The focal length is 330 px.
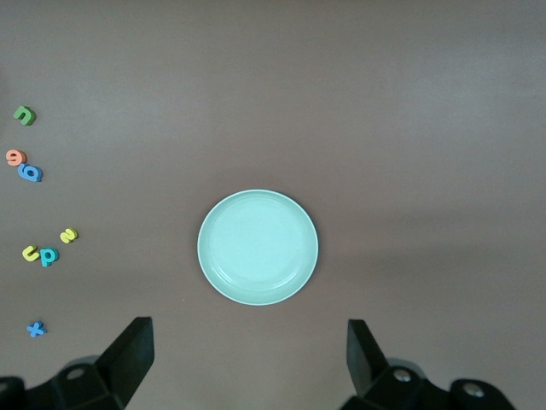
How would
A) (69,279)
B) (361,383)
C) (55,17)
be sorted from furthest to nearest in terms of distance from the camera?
(69,279), (55,17), (361,383)

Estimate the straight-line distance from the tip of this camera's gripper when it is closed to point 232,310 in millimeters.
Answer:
449

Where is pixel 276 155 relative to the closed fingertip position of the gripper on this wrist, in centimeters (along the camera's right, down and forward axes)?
(1.3, -14.4, 37.7)

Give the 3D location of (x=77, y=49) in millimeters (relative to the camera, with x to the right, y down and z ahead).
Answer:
(-310, -244, 511)

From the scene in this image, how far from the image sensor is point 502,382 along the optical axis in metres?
0.615

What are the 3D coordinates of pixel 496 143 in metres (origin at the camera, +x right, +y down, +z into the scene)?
(0.363, -0.104, 0.538)

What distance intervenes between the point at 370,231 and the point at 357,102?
8.44 inches

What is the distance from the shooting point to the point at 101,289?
58.3cm

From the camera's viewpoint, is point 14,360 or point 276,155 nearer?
point 276,155

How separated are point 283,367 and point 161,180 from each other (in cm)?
40.3

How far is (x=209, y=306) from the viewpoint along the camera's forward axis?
1.930 ft

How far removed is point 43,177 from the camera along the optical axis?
54.6 cm

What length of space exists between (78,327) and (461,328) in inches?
27.41

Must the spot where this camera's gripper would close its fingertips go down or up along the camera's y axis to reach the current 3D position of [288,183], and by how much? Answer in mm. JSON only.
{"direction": "up", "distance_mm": 98}

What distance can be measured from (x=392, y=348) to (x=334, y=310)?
13.4 centimetres

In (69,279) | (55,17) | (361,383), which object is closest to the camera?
(361,383)

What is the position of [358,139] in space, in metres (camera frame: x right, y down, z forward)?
(0.136, -0.108, 0.537)

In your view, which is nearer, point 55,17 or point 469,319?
point 55,17

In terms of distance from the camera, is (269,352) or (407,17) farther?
(269,352)

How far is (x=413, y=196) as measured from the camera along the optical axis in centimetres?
55.4

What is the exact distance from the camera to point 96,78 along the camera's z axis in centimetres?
51.8

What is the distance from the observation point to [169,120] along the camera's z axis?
0.530m

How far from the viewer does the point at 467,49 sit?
1.681 ft

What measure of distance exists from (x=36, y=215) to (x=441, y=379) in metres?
0.785

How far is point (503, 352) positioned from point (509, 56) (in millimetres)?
515

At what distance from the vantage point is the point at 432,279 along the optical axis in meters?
0.580

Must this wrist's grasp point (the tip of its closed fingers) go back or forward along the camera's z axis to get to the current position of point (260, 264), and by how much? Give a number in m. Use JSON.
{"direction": "forward", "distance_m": 0.405}
